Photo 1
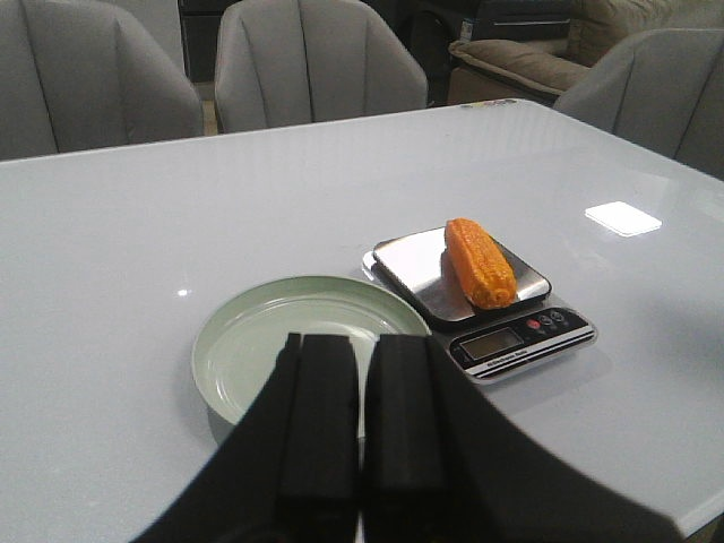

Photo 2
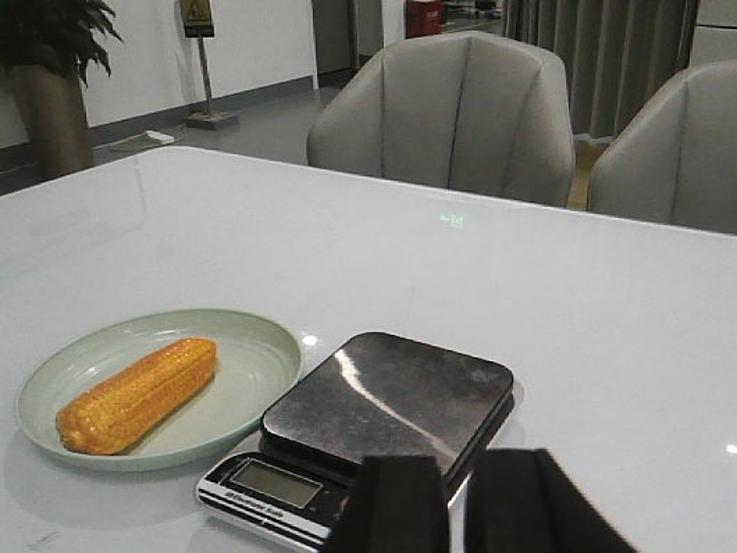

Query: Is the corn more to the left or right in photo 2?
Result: left
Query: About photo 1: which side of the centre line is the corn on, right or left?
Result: right
